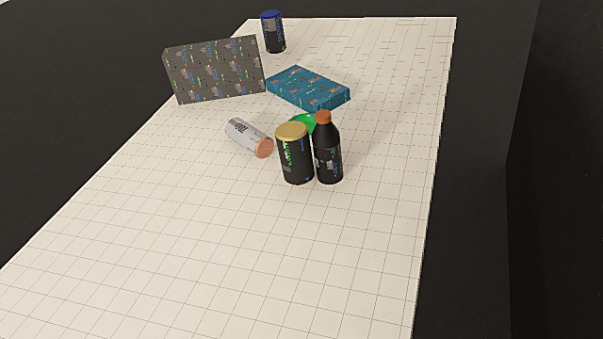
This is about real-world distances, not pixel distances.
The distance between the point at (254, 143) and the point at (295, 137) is 161 millimetres.
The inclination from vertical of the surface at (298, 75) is 90°.
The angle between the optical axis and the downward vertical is 51°.
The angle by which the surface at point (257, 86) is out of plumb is 0°.
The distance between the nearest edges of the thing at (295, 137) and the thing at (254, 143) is 71 millimetres.
